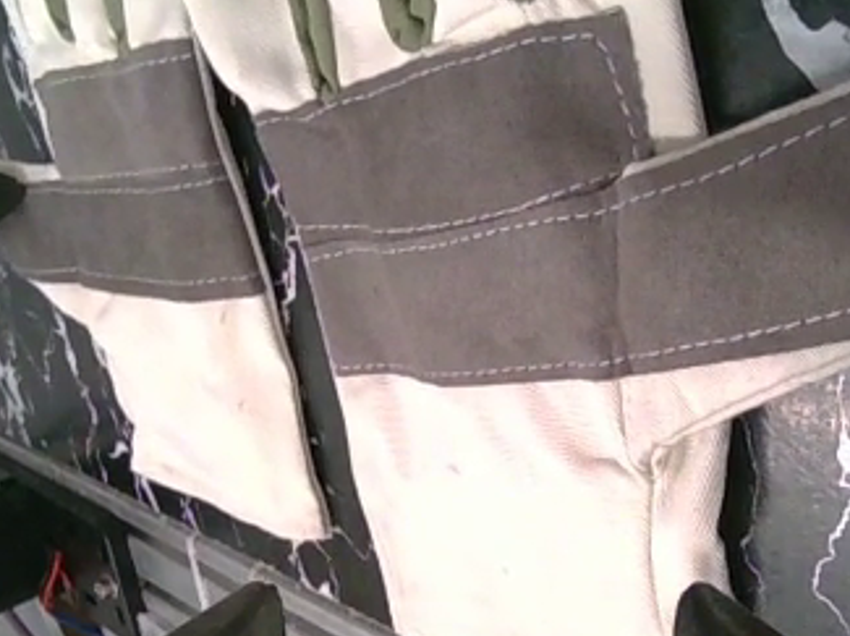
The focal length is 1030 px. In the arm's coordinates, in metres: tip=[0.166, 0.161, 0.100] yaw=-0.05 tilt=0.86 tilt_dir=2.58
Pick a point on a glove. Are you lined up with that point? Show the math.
Glove: pixel (561, 283)
Spot straight below the gripper: (800, 421)
Gap right in the image ≈ -0.053 m
Gap up in the image ≈ 0.019 m
Image right, in the arm's axes = (cos(yaw), sin(yaw)) = (cos(-0.05), sin(-0.05)) = (0.999, -0.050)
Image up, in the arm's axes = (-sin(yaw), cos(yaw)) = (0.050, 0.999)
Move = gap right × image right + gap up × image up = -0.053 × (0.999, -0.050) + 0.019 × (0.050, 0.999) = (-0.052, 0.022) m
Goal = tip + move = (0.166, 0.161) + (-0.052, 0.022) = (0.114, 0.183) m
Length of the move = √((-0.052)² + 0.022²) = 0.056 m
Lined up (within 0.02 m)? 0.056 ≥ 0.02, so no
